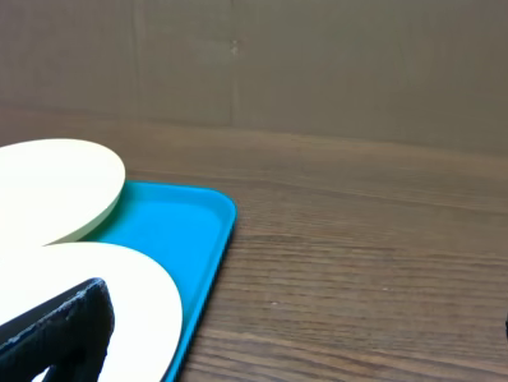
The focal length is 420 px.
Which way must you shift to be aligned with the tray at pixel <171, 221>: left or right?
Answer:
left
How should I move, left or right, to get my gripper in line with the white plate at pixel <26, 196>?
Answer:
left
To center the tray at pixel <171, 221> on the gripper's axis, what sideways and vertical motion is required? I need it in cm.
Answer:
left by 13.7 cm and down by 16.4 cm
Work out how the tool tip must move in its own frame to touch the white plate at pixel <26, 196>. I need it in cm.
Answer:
left by 29.0 cm, down by 14.5 cm and forward by 28.8 cm
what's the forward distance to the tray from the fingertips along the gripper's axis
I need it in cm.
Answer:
27.3 cm
